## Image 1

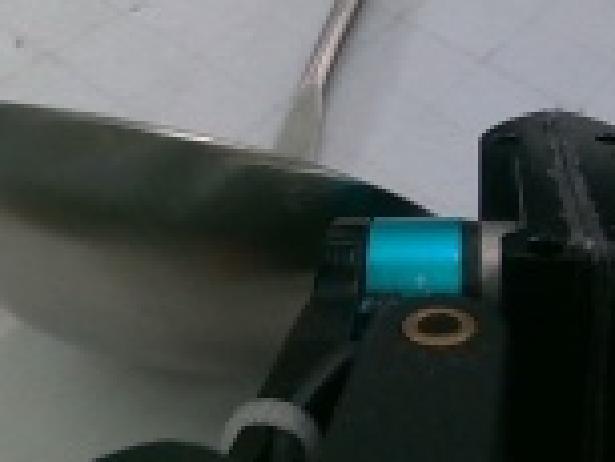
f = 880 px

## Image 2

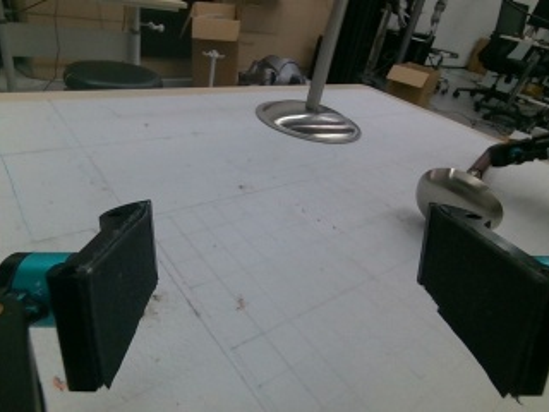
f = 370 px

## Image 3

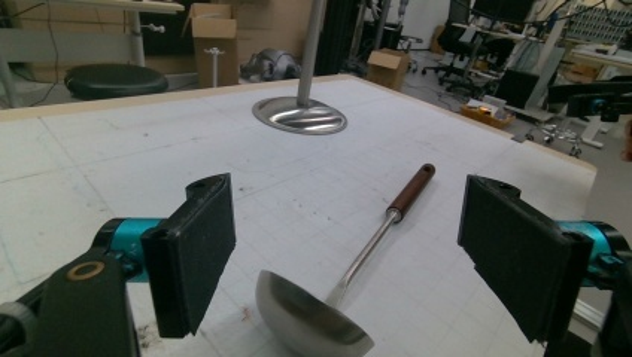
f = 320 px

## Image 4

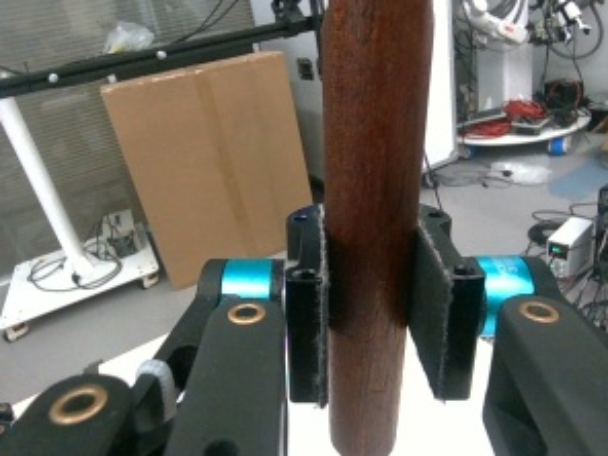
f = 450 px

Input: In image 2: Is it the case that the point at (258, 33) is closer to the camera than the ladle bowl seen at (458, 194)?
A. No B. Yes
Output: A.
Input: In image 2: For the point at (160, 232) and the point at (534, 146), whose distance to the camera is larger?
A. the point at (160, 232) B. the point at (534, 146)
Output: B.
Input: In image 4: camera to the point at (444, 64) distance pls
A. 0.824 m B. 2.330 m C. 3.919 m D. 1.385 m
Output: B.
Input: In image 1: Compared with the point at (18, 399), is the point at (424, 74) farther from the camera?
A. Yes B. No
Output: A.
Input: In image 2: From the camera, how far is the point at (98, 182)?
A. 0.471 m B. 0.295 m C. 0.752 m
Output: B.
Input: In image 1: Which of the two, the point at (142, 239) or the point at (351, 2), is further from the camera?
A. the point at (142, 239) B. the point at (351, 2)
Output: B.
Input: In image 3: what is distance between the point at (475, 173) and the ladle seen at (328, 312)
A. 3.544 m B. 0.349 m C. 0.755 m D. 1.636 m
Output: B.
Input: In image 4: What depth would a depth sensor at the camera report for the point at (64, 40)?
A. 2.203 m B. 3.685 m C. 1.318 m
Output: A.
